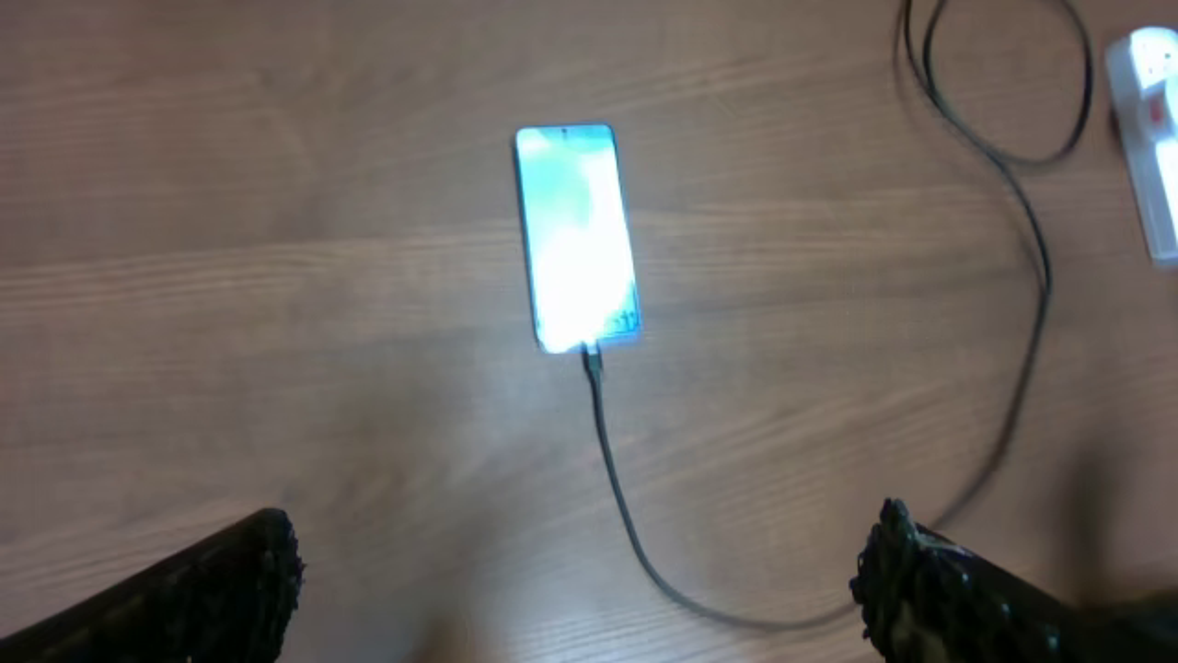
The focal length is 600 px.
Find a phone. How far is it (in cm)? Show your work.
Location: (586, 314)
Opposite edges: (561, 126), (590, 345)
Apparent size = sqrt((590 - 561)**2 + (345 - 126)**2) = 221 px
True size ~ 16.2 cm
Distance = focal length * true size / apparent size = 600 * 16.2 / 221 = 44.0 cm
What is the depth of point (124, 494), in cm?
37.3
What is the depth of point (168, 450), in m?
0.380
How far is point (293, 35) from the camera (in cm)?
41.7
